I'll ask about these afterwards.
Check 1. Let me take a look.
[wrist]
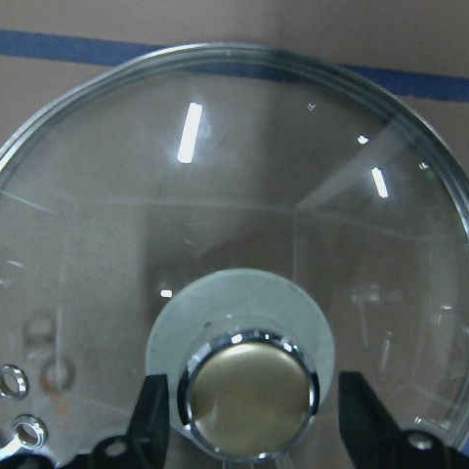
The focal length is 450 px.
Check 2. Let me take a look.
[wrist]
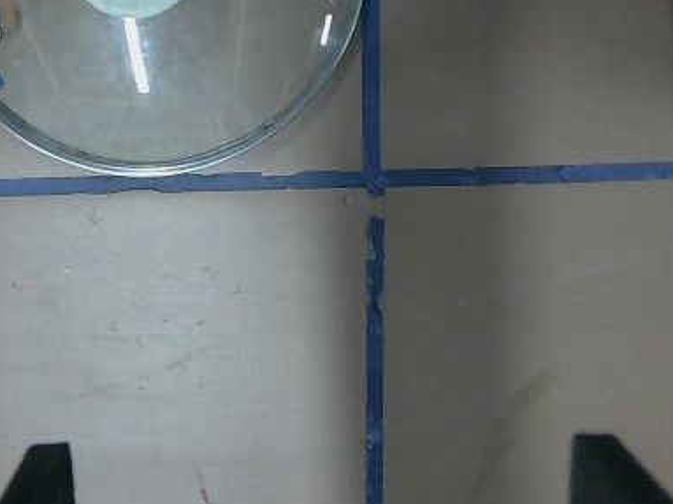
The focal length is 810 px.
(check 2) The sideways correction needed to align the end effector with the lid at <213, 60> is 3.4cm to the left.
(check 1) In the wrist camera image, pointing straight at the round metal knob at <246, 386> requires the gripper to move up.
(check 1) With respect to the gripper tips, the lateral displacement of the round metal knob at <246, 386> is 0.3cm to the left.
